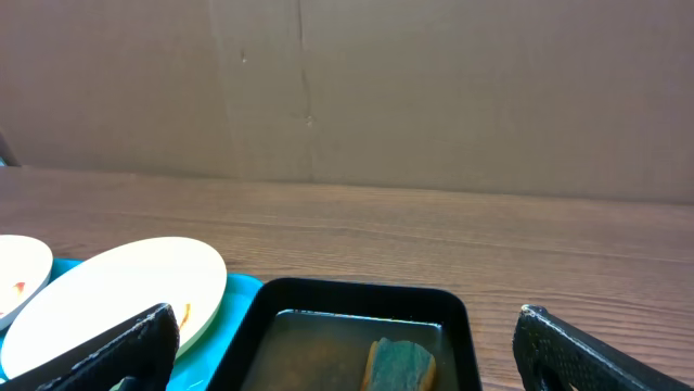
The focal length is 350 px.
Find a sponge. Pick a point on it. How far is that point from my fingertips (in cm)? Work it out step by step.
Where the fingertips would meet: pixel (343, 323), depth ≈ 9.5 cm
Sponge: pixel (401, 364), depth ≈ 25.9 cm
Forward = object depth - fingertip depth = 25.9 - 9.5 = 16.4 cm
Right of the fingertips ≈ 4.3 cm
Down from the fingertips ≈ 9.1 cm
Straight-line distance = √(forward² + right² + down²) = √(16.4² + 4.3² + 9.1²) = 19.2 cm
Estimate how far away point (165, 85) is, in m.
0.63
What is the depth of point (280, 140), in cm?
63.7
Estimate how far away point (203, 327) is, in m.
0.30
